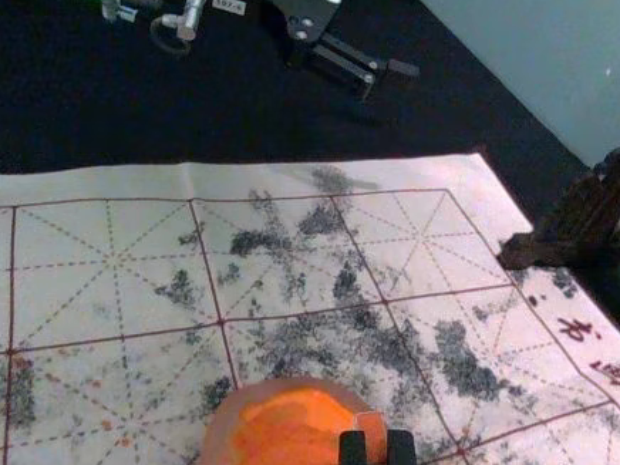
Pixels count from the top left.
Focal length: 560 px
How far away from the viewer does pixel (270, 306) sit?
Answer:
roughly 0.315 m
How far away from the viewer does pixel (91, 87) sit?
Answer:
roughly 0.443 m
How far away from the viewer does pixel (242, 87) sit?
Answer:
roughly 0.487 m
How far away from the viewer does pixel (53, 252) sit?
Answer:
roughly 0.315 m
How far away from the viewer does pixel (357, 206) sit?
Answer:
roughly 0.396 m
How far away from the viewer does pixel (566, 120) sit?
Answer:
roughly 0.522 m
